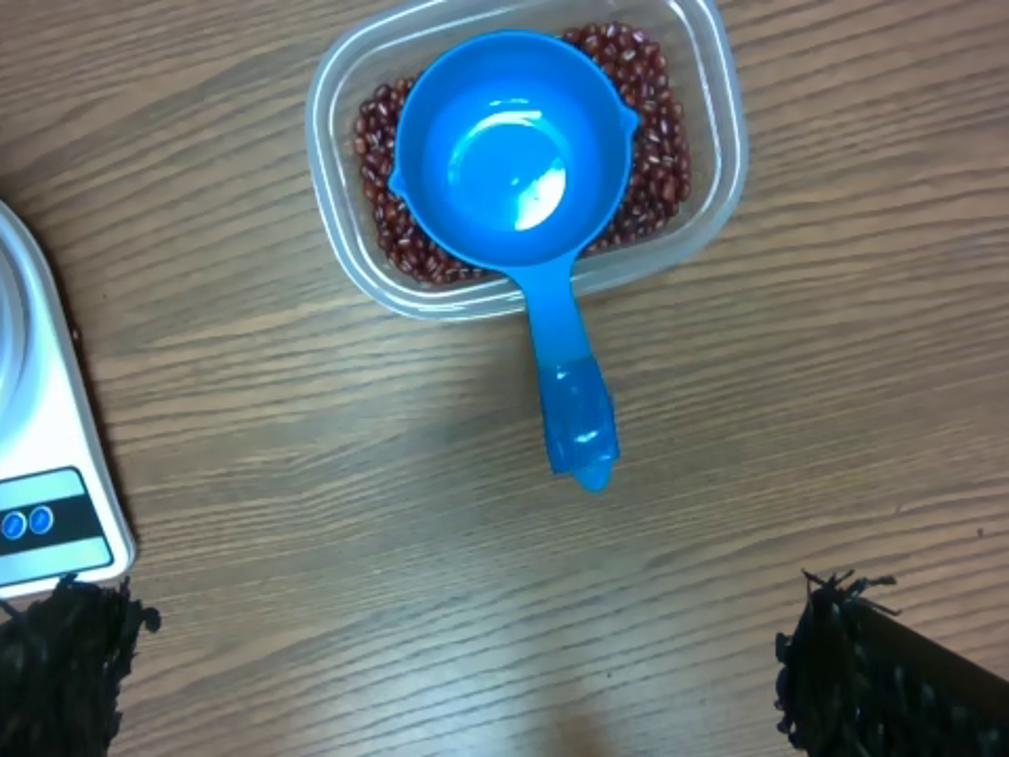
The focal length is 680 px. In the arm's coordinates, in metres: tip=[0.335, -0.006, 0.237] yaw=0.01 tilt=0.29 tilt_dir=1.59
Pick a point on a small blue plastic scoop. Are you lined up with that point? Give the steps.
Small blue plastic scoop: at (516, 156)
Where the gripper would land: (471, 378)
Error right in the image ≈ 0.019 m
Error up in the image ≈ 0.102 m
Image right, in the arm's axes = (cos(yaw), sin(yaw)) = (cos(0.01), sin(0.01)) = (1.000, 0.010)
Image up, in the arm's axes = (-sin(yaw), cos(yaw)) = (-0.010, 1.000)
Move = error right * image right + error up * image up = 0.019 * (1.000, 0.010) + 0.102 * (-0.010, 1.000) = (0.018, 0.102) m
Target = tip + move = (0.335, -0.006) + (0.018, 0.102) = (0.353, 0.096) m
Length of the move = sqrt(0.018^2 + 0.102^2) = 0.104 m
Lined up (within 0.02 m)? 0.104 >= 0.02, so no
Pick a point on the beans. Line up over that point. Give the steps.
Beans: at (663, 171)
Where the gripper would land: (471, 378)
Error right in the image ≈ 0.079 m
Error up in the image ≈ 0.093 m
Image right, in the arm's axes = (cos(yaw), sin(yaw)) = (cos(0.01), sin(0.01)) = (1.000, 0.010)
Image up, in the arm's axes = (-sin(yaw), cos(yaw)) = (-0.010, 1.000)
Move = error right * image right + error up * image up = 0.079 * (1.000, 0.010) + 0.093 * (-0.010, 1.000) = (0.078, 0.094) m
Target = tip + move = (0.335, -0.006) + (0.078, 0.094) = (0.413, 0.088) m
Length of the move = sqrt(0.078^2 + 0.094^2) = 0.122 m
Lined up already (within 0.02 m)? 0.122 >= 0.02, so no
